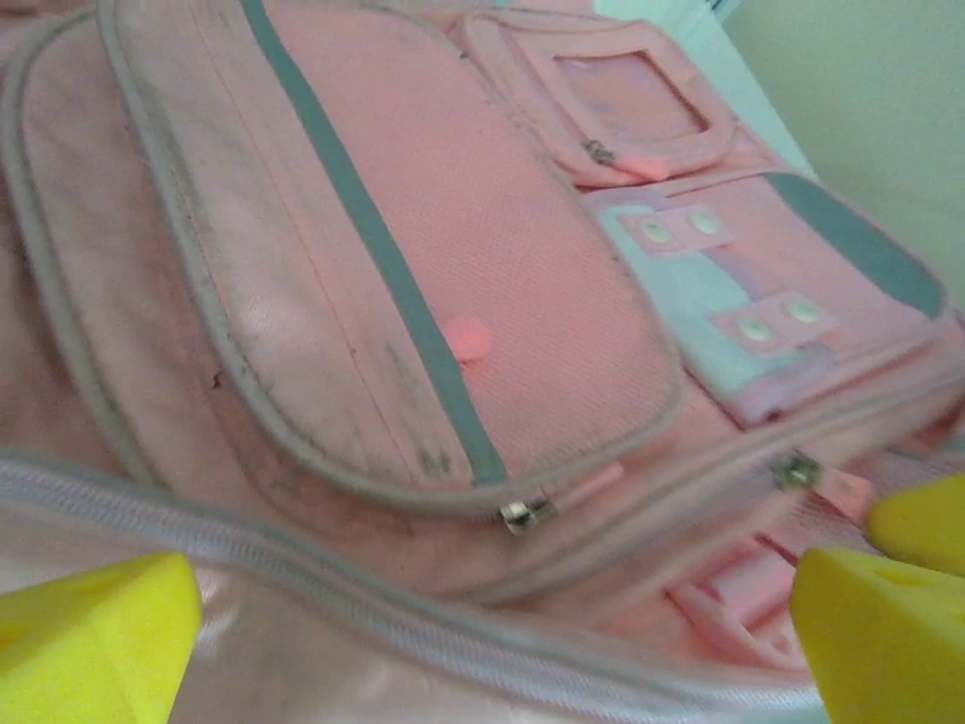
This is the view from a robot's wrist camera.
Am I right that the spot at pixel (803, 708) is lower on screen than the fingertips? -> yes
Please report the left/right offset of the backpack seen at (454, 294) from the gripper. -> left: 13 mm
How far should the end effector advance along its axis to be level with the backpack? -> 124 mm
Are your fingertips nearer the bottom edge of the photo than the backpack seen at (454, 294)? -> yes
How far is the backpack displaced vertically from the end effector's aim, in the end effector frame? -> up: 1 mm
